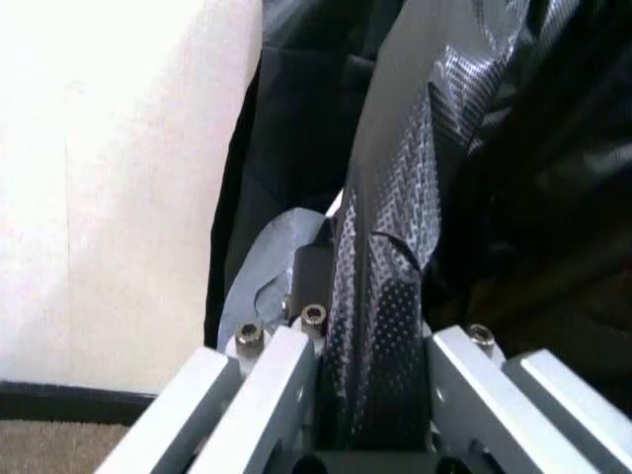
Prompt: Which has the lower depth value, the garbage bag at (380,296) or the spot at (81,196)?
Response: garbage bag at (380,296)

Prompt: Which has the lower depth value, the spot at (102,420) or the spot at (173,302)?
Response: spot at (173,302)

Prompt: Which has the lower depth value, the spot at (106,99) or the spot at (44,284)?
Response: spot at (106,99)

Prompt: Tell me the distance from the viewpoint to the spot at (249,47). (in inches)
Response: 10.6

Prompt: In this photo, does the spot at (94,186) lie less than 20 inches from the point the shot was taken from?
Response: yes

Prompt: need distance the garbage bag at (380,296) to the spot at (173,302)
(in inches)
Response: 14.1

